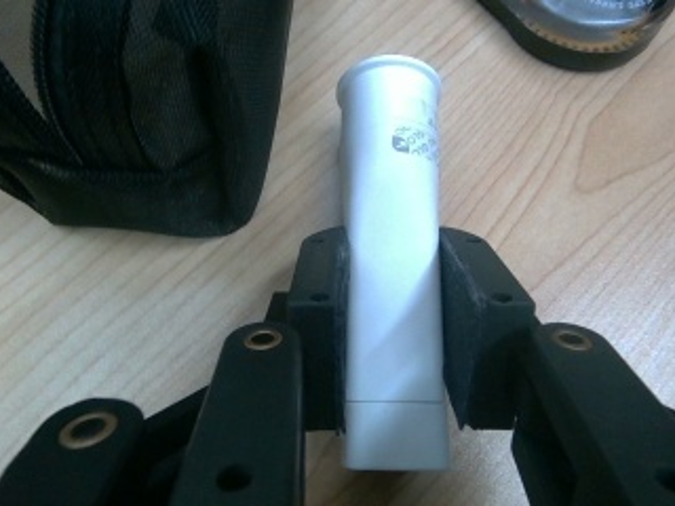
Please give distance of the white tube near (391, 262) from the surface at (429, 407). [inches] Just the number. 1.1
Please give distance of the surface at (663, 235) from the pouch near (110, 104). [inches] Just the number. 5.1
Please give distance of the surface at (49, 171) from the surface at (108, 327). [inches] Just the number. 1.6
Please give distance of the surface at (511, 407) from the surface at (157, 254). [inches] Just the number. 3.5
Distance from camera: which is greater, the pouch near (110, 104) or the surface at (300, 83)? surface at (300, 83)
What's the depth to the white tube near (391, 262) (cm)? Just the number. 8.7
